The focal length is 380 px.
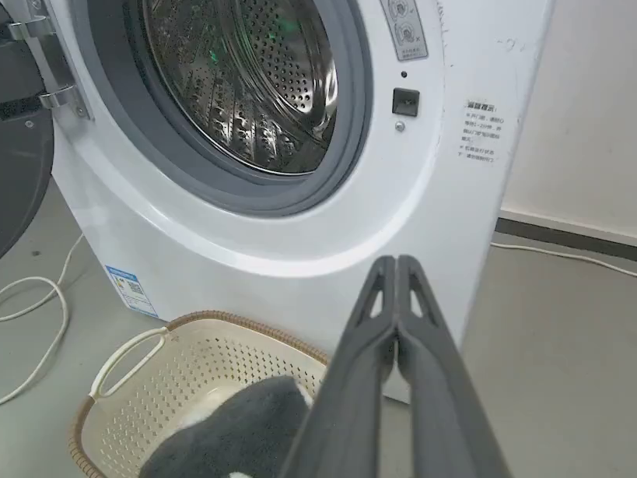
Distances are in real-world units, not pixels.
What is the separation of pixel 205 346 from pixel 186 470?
0.192 meters

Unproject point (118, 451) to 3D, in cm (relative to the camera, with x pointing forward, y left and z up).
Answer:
(52.1, 25.2, -27.0)

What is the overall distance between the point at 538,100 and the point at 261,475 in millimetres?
798

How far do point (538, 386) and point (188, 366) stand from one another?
570 millimetres

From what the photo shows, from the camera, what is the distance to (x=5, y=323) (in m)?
0.829

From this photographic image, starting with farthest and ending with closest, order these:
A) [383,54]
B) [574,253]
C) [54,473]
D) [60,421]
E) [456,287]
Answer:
[574,253] > [60,421] > [54,473] > [456,287] > [383,54]

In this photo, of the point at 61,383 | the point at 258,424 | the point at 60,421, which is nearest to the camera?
the point at 258,424

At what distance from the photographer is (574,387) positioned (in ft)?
1.890

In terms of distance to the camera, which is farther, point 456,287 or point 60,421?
point 60,421

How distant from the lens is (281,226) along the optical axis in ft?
1.576

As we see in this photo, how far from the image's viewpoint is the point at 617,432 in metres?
0.511

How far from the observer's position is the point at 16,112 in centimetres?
47.3

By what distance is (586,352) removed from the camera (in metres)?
0.621

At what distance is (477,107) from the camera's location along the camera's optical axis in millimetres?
274

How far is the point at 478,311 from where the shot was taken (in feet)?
2.368

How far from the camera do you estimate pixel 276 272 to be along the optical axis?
513 millimetres

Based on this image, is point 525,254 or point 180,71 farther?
point 525,254

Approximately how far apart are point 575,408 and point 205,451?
0.554 m

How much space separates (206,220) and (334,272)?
198 mm

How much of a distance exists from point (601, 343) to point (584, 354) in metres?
0.050

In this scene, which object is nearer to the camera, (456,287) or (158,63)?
(456,287)

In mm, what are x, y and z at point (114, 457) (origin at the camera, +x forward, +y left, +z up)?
(509, 251, -272)

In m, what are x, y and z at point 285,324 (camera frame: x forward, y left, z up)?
(0.570, 0.046, -0.124)
